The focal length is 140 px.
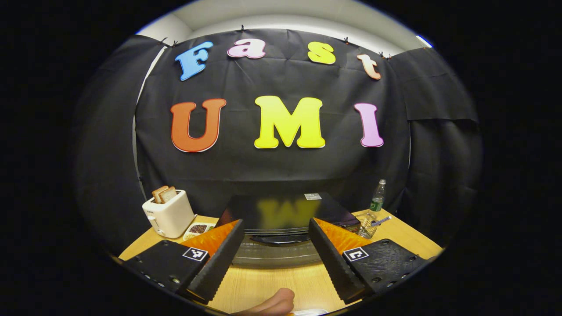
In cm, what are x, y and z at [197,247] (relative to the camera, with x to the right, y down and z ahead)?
(-6.2, 7.5, 7.4)

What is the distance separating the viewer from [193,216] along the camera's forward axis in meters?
0.48

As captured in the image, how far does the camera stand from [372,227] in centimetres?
33.7

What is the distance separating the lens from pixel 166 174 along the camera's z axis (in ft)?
1.83

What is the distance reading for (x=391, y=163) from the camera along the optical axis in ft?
2.12

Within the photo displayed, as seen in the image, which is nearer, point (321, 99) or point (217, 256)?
point (217, 256)

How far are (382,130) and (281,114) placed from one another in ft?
1.94

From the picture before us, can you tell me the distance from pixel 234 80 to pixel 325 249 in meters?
0.76

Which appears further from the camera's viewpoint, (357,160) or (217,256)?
(357,160)

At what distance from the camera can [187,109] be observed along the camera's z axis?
540mm

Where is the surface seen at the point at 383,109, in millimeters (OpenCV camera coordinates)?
(623, -350, 607)

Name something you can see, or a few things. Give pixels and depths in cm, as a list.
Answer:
- black electric oven (285,215): 30.3 cm

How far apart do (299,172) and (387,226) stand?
501mm

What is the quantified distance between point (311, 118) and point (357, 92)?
1.188ft

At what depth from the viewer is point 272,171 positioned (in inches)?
24.58

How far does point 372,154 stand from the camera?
64.5cm

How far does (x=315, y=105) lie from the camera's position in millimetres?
621

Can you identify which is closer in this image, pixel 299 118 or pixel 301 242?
pixel 301 242
